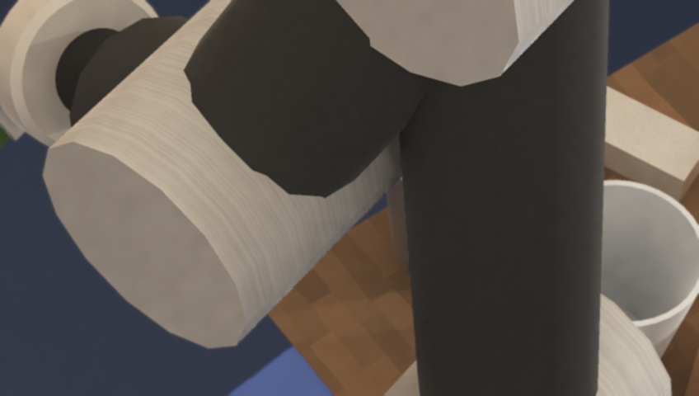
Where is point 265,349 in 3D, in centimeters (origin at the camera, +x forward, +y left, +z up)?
(202.8, 7.2, -13.1)

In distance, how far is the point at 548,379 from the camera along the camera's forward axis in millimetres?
985

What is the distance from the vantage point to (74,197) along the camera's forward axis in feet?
3.03

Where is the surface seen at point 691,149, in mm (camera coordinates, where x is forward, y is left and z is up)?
(1292, -189, 27)

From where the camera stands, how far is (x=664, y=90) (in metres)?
1.34

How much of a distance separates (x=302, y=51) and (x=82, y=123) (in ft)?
0.37

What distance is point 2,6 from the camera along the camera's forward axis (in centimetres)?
223.4

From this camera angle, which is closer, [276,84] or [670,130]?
[276,84]

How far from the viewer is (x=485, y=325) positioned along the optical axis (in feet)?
3.12

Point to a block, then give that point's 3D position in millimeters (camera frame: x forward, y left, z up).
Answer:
(649, 146), at (1292, -166, 28)

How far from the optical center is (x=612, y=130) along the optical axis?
1.30 m

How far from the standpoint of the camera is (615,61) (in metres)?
2.22

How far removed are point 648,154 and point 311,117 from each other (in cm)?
46.9

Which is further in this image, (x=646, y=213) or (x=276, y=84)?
(x=646, y=213)

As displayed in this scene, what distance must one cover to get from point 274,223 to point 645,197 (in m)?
0.35

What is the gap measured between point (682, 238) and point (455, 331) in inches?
10.16

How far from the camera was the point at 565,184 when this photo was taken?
0.89m

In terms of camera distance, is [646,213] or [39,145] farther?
[39,145]
